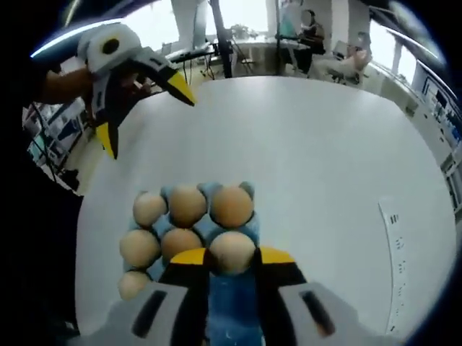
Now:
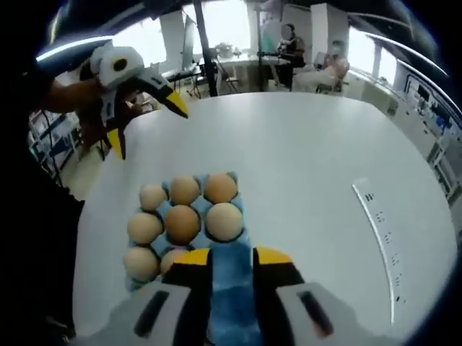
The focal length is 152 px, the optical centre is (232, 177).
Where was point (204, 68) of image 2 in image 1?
[218, 48]
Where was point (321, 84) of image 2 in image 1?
[340, 74]
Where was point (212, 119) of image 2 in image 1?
[225, 105]
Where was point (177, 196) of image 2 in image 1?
[177, 211]
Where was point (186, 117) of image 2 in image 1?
[192, 104]
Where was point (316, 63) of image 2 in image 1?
[336, 52]
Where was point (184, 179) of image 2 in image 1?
[186, 192]
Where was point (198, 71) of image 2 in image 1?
[211, 50]
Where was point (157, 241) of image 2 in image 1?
[154, 265]
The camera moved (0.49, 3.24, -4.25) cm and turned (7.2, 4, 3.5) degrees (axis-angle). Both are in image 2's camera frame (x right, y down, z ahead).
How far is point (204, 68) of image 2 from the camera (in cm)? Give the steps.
Match in image 1: (218, 48)
Lens distortion: too large to triangulate
Depth: about 55.5 cm
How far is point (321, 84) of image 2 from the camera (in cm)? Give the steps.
Match in image 1: (340, 74)
Lens distortion: too large to triangulate
Depth: about 155.8 cm
